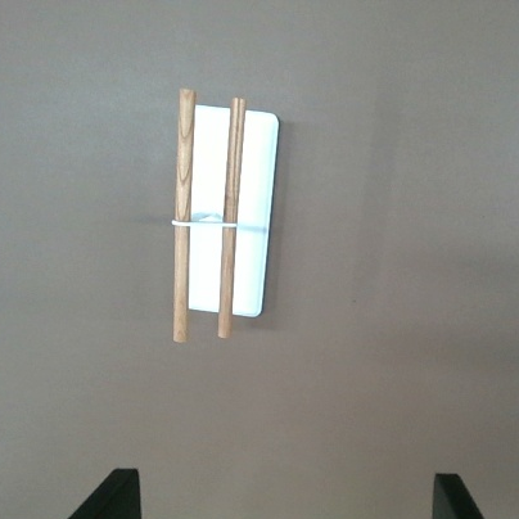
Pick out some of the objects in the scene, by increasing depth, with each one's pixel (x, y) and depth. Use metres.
wooden stick: [188, 98], 0.442 m
wooden stick: [238, 104], 0.469 m
white rectangular board: [261, 129], 0.561 m

